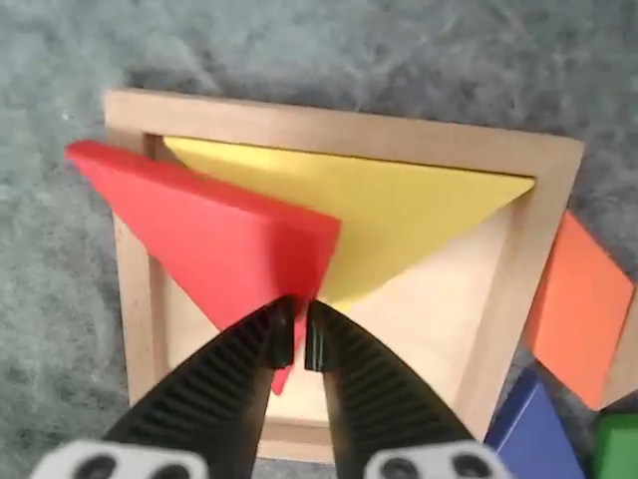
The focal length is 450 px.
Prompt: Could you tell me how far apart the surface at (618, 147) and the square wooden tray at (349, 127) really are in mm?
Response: 73 mm

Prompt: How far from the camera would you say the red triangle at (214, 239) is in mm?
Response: 125 mm

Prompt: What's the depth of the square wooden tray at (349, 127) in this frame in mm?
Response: 115 mm

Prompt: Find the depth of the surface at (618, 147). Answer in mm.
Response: 121 mm

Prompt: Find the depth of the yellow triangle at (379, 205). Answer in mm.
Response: 122 mm

